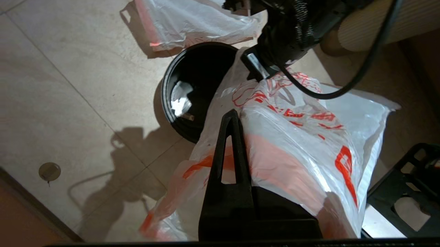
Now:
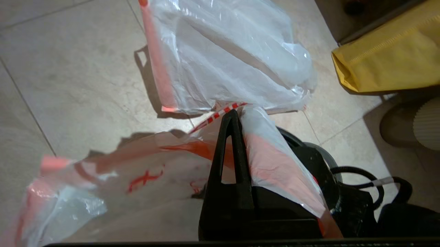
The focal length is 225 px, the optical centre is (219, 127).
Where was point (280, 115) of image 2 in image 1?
[239, 44]
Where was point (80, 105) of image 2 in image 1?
[90, 58]
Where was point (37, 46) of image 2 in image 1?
[45, 17]
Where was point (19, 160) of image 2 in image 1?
[59, 103]
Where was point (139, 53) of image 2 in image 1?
[123, 12]
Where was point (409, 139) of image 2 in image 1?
[338, 47]
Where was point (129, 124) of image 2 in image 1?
[128, 67]
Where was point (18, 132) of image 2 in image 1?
[51, 83]
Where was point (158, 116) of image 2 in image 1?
[148, 58]
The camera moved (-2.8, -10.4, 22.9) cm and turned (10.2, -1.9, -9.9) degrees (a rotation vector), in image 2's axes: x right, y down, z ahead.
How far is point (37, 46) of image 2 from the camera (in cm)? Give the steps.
In image 1: (45, 17)
Lens distortion: small
Corrected for the turn = (45, 17) rotated by (-10.2, 1.9, 9.9) degrees = (85, 41)
Parallax in x = 85 − 37 = 48 px
Pixels from centre = 85 − 219 = -134 px
Depth = (focal length × move right − pixels from centre × move ahead) ÷ parallax = (225 × (-2.8) − (-134) × 22.9) ÷ 48 = (-630 − (-3068.6)) ÷ 48 = 2438.6 ÷ 48 = 50.8 cm
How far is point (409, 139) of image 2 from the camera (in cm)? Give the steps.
In image 1: (338, 47)
Lens distortion: small
Corrected for the turn = (338, 47) rotated by (-10.2, 1.9, 9.9) degrees = (351, 110)
Parallax in x = 351 − 409 = -58 px
Pixels from centre = 351 − 219 = 132 px
Depth = (focal length × move right − pixels from centre × move ahead) ÷ parallax = (225 × (-2.8) − 132 × 22.9) ÷ (-58) = (-630 − 3022.8) ÷ (-58) = -3652.8 ÷ (-58) = 63.0 cm
